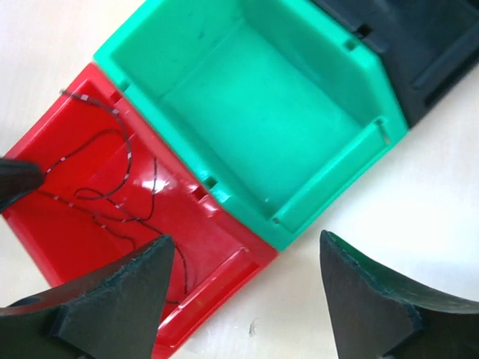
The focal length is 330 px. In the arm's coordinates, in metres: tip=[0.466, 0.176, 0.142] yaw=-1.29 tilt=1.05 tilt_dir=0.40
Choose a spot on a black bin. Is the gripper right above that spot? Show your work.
Black bin: pixel (436, 41)
Spot straight below the gripper: (268, 244)
Offset right in the image ≈ 0.125 m
Offset up in the image ≈ 0.152 m
Image right, in the arm's axes = (cos(yaw), sin(yaw)) = (cos(-1.29), sin(-1.29)) = (0.277, -0.961)
Image up, in the arm's axes = (-sin(yaw), cos(yaw)) = (0.961, 0.277)
Move = offset right · image right + offset up · image up = 0.125 · (0.277, -0.961) + 0.152 · (0.961, 0.277) = (0.181, -0.078) m
Target = tip + move = (0.466, 0.176) + (0.181, -0.078) = (0.647, 0.098) m
Distance to move = √(0.181² + (-0.078)²) = 0.197 m
Lined up (within 0.02 m)? 0.197 ≥ 0.02, so no
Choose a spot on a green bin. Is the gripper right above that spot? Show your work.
Green bin: pixel (238, 106)
Spot straight below the gripper: (268, 244)
Offset right in the image ≈ -0.031 m
Offset up in the image ≈ 0.115 m
Image right, in the arm's axes = (cos(yaw), sin(yaw)) = (cos(-1.29), sin(-1.29)) = (0.277, -0.961)
Image up, in the arm's axes = (-sin(yaw), cos(yaw)) = (0.961, 0.277)
Move = offset right · image right + offset up · image up = -0.031 · (0.277, -0.961) + 0.115 · (0.961, 0.277) = (0.102, 0.062) m
Target = tip + move = (0.466, 0.176) + (0.102, 0.062) = (0.568, 0.238) m
Distance to move = √(0.102² + 0.062²) = 0.119 m
Lined up (within 0.02 m)? 0.119 ≥ 0.02, so no
